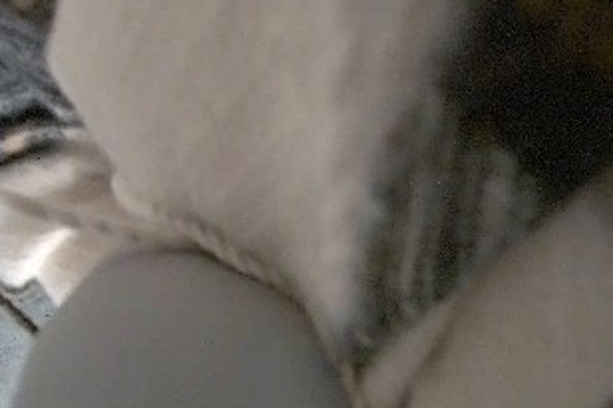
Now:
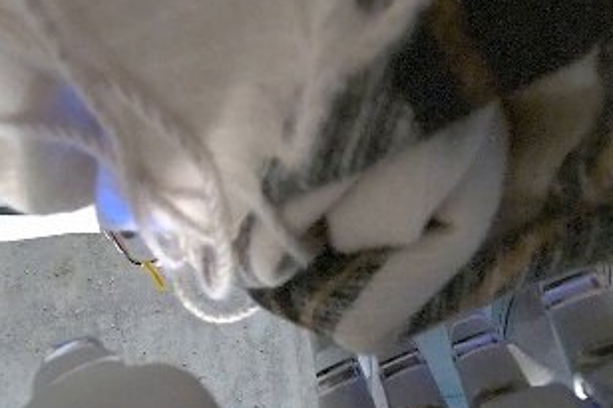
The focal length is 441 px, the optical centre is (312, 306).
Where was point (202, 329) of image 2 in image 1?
hidden
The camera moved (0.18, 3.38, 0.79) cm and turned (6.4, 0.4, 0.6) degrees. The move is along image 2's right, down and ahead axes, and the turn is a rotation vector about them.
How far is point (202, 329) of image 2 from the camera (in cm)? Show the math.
Match in image 1: hidden, so can't triangulate
Estimated depth ≈ 84.2 cm
